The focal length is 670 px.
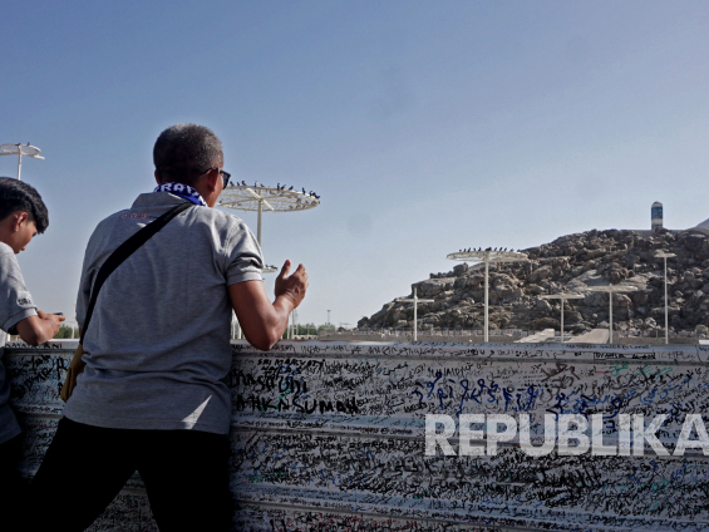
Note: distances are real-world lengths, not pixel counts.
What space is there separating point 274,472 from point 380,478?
382mm

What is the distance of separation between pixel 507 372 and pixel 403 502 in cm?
54

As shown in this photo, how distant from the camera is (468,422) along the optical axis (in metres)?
2.14

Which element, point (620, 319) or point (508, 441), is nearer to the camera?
point (508, 441)

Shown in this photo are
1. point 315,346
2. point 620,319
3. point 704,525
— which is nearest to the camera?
point 704,525

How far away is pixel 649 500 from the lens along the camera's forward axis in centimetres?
199

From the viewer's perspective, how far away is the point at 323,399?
231 cm

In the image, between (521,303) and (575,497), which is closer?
(575,497)

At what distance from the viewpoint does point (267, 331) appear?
2013 millimetres

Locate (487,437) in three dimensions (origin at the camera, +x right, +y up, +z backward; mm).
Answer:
(419, -540, -2119)

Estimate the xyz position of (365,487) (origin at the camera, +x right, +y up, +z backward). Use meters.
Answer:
(0.04, -0.74, -2.24)

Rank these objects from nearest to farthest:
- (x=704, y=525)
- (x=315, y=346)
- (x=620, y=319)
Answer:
(x=704, y=525), (x=315, y=346), (x=620, y=319)

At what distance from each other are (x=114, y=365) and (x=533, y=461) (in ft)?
4.28

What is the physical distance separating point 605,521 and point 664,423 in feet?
1.13

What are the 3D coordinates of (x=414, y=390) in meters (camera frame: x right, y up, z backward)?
(0.20, -0.41, -2.21)

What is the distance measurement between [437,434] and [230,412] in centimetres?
67

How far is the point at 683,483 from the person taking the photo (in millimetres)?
1964

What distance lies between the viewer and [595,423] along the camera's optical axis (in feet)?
6.69

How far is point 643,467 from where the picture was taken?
1.99m

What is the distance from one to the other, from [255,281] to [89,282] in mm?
589

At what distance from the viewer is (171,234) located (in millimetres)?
2014

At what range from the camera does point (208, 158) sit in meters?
2.24

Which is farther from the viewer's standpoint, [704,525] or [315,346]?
[315,346]
